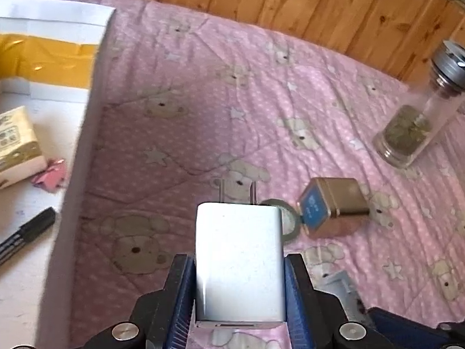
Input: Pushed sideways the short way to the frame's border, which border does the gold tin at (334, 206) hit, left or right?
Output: Right
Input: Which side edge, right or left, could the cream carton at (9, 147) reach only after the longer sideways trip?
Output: Right
